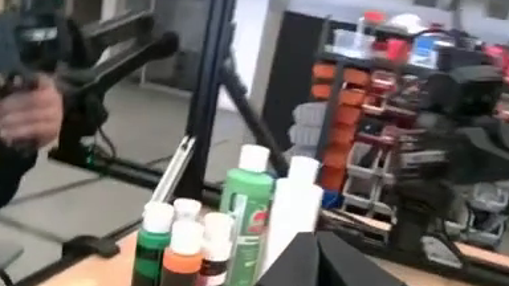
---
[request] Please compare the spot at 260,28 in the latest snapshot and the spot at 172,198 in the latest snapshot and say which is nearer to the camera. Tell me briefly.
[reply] Going with the spot at 172,198 in the latest snapshot.
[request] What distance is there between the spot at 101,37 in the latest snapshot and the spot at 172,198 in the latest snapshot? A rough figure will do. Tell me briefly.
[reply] My estimate is 312 mm.
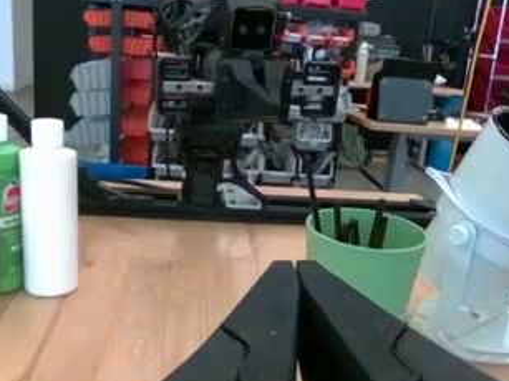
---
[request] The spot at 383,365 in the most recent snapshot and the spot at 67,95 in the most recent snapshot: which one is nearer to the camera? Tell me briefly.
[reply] The spot at 383,365 in the most recent snapshot, by the look of it.
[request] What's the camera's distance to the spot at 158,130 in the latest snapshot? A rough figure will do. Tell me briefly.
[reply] The depth is 2187 mm.
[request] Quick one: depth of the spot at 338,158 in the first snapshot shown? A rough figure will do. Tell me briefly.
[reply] Approximately 2577 mm.
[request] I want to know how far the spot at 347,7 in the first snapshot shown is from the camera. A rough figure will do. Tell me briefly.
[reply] 4635 mm.
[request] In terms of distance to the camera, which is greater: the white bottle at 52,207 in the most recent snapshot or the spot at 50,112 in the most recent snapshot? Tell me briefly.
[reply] It would be the spot at 50,112 in the most recent snapshot.
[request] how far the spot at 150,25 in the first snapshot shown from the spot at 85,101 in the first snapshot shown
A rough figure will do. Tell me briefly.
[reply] That's roughly 235 mm.
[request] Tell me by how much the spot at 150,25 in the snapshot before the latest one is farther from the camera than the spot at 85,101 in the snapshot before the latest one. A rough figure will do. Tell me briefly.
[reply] It's 145 mm farther away.
